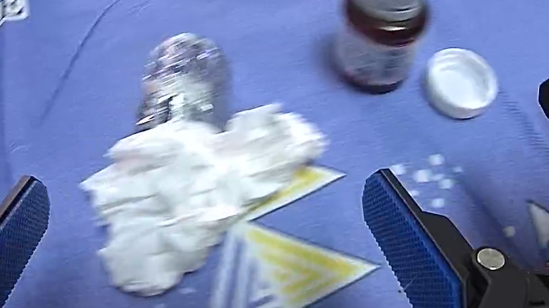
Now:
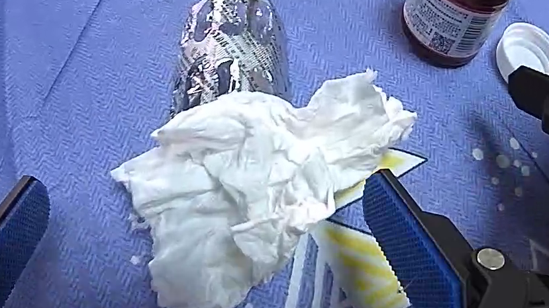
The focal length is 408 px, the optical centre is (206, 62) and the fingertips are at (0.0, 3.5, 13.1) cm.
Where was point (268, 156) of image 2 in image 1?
[189, 171]
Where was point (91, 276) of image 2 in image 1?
[67, 264]
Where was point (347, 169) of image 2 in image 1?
[260, 181]
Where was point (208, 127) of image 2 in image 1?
[145, 148]
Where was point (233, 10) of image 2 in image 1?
[179, 54]
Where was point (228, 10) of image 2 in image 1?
[175, 55]
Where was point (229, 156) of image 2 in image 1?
[163, 171]
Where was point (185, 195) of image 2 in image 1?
[133, 199]
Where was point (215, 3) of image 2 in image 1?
[166, 48]
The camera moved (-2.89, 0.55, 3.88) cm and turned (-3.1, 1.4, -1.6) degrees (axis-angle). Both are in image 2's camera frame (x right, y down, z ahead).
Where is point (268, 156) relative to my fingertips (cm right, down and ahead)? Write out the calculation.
Same point in image 1: (189, 171)
Lens distortion: small
Without the rotation = (189, 171) rotated by (3.1, -1.4, 1.6) degrees = (177, 147)
Disparity in x = 177 - 268 = -91 px
Pixels from centre = 177 - 206 = -29 px
Depth = (focal length * move right - pixels from centre * move ahead) / disparity = (408 * (-2.89) - (-29) * 3.88) / (-91) = (-1179.12 - (-112.52)) / (-91) = -1066.6 / (-91) = 11.7 cm
Right of the camera = (x - centre x) * depth / focal length = (268 - 206) * 11.7 / 408 = 1.8 cm
Down from the camera = (y - centre y) * depth / focal length = (156 - 62) * 11.7 / 408 = 2.7 cm
Offset = (right, down, depth) - fingertips = (1.8, 2.7, 11.7) - (0.0, 3.5, 13.1) = (1.8, -0.8, -1.4) cm
Between the fingers? yes
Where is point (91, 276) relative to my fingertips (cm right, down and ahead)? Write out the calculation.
Same point in image 1: (67, 264)
Lens distortion: too large to triangulate
Depth ~ 12.6 cm
Right of the camera ~ -4.1 cm
Down from the camera ~ 7.6 cm
Offset = (right, down, depth) - fingertips = (-4.1, 7.6, 12.6) - (0.0, 3.5, 13.1) = (-4.1, 4.1, -0.5) cm
Between the fingers? no
